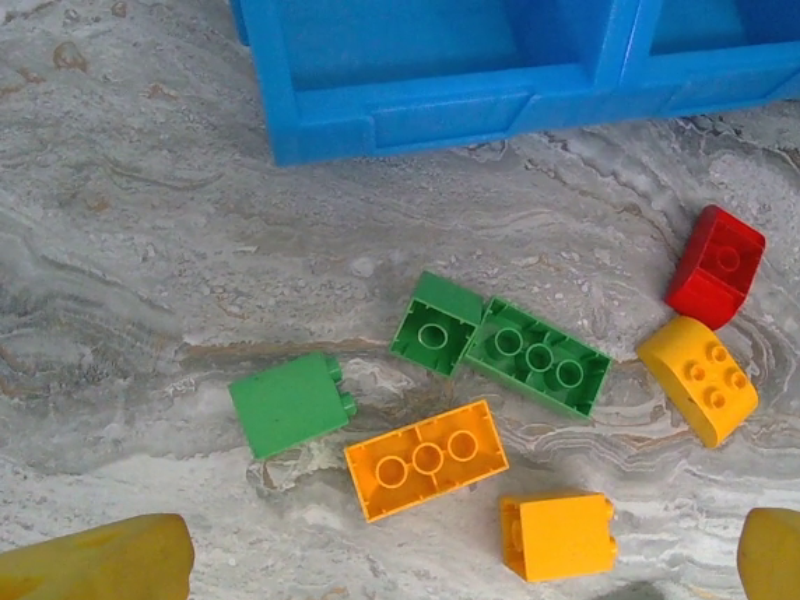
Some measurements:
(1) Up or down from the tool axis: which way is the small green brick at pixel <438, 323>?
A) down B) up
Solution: A
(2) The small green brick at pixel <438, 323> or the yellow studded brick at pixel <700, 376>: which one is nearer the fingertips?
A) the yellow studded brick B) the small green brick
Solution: B
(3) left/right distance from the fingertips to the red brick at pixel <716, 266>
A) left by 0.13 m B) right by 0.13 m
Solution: B
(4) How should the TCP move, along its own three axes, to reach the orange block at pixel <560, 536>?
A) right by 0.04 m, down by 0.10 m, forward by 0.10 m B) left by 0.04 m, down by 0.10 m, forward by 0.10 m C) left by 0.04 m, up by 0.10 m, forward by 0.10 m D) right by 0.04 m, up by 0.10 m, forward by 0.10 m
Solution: A
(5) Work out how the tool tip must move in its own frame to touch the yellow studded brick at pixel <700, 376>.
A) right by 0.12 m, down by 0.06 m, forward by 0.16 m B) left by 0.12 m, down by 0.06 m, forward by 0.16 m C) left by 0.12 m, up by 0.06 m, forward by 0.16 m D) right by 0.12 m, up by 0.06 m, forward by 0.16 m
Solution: A
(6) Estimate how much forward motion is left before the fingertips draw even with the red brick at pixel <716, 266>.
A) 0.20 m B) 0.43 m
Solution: A
